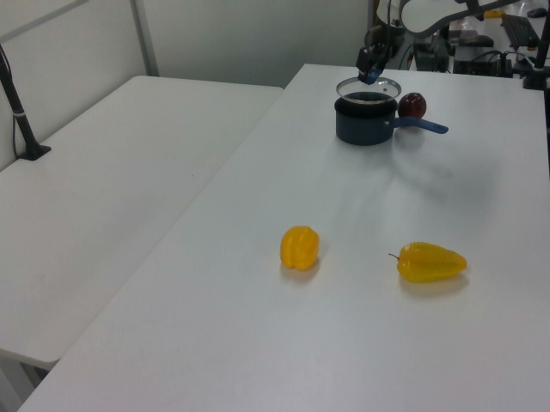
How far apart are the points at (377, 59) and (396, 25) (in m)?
0.119
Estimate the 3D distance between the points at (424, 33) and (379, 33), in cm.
18.5
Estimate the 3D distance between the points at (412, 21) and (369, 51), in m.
0.209
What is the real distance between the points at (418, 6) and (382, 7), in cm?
16.6
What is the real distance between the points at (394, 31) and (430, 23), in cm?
18.0
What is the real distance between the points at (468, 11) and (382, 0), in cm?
24.4
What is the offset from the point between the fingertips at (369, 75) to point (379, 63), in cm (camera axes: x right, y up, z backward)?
2.4, 3.1, 0.3
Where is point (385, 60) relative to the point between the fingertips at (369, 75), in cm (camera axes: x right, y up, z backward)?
3.5, 3.4, 2.3
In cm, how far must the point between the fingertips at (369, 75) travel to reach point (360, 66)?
7.9
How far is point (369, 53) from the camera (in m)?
1.252
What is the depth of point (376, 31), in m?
1.237
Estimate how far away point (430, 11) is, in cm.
102.8
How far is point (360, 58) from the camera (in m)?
1.277
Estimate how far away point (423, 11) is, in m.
1.034
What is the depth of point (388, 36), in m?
1.226
